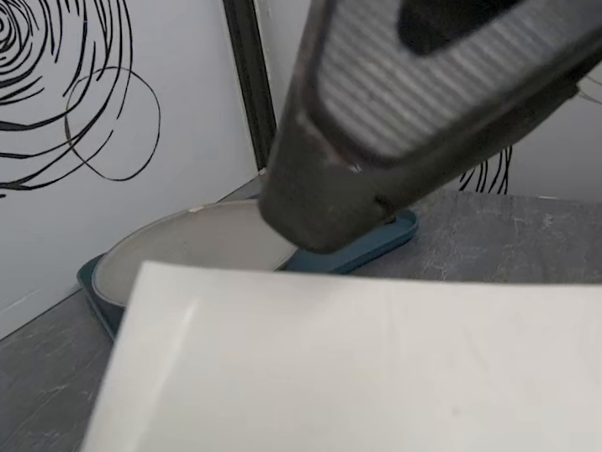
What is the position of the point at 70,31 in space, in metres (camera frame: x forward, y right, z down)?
(0.621, -0.229, -0.184)

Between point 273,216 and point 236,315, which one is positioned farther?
point 273,216

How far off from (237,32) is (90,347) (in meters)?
0.45

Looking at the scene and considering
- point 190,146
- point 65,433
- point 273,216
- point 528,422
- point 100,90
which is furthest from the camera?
point 190,146

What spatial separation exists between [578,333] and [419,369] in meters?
0.02

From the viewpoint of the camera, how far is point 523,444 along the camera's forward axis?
0.07 m

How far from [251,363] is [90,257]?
0.62 m

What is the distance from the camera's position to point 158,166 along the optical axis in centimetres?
71.8

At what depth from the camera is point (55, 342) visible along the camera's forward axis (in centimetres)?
52.7

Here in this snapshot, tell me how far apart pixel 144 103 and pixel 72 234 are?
0.541ft

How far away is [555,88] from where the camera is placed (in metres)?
0.08

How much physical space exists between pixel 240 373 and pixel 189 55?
71.1cm

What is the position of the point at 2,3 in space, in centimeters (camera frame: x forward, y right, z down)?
(56.7, -26.7, -19.0)

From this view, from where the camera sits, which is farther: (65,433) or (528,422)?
(65,433)

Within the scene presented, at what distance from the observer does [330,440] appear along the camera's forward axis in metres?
0.07

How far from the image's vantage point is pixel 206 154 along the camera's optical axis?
0.77 m

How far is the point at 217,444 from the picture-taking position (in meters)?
0.07

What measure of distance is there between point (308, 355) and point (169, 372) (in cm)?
1.8

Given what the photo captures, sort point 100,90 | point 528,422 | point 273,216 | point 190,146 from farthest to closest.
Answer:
point 190,146 > point 100,90 > point 273,216 > point 528,422

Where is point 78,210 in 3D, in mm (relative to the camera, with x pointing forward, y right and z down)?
(641, -231, -14)

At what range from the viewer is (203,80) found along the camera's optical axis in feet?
2.50

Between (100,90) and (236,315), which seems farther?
(100,90)

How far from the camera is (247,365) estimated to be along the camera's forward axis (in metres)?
0.07
